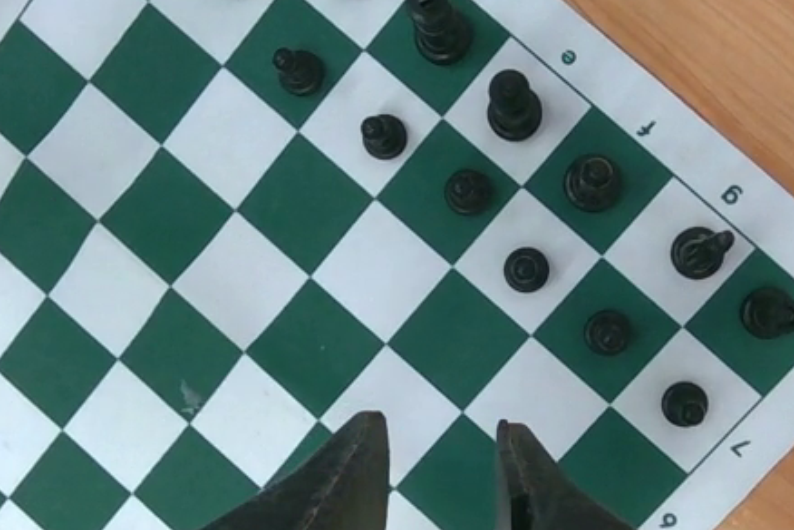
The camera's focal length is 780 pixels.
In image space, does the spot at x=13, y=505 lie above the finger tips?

no

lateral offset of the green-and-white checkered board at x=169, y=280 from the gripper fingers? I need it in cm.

left 10.6cm

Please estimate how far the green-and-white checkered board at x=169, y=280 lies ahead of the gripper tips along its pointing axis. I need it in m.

0.120m

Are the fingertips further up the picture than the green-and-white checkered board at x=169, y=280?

no

